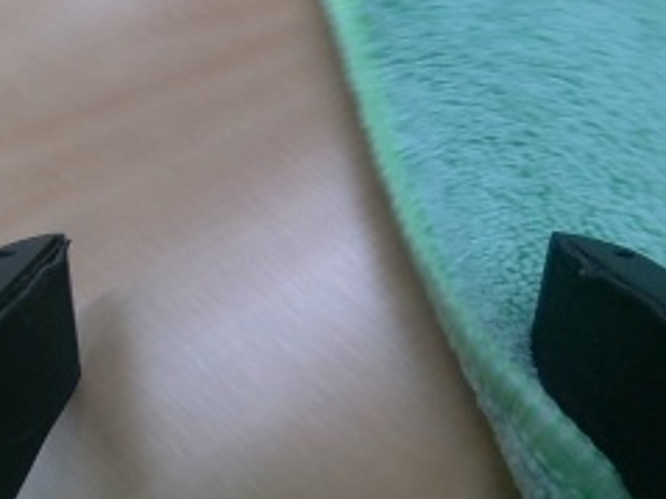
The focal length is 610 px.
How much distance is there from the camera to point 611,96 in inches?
5.90

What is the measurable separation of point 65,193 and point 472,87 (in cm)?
9.7

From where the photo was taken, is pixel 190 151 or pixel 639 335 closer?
pixel 639 335

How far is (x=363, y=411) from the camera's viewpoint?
0.116 m

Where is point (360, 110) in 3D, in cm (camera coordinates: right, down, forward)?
(0.6, -3.1, 13.8)

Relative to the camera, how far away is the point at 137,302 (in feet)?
0.398

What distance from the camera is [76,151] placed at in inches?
5.27

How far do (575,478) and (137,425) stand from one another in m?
0.077

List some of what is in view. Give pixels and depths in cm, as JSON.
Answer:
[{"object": "towel", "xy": [656, 112], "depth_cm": 14.9}]

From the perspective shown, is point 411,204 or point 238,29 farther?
point 238,29

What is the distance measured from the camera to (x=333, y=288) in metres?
0.126

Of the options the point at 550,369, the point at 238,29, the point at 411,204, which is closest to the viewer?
the point at 550,369

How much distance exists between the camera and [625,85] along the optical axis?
153 millimetres

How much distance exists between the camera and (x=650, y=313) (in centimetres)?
8.2

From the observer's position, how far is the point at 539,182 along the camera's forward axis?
5.22 inches

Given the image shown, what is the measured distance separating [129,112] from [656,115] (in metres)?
0.121

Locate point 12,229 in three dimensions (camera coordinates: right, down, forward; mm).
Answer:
(-70, -4, 125)

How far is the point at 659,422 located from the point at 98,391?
9.3 cm
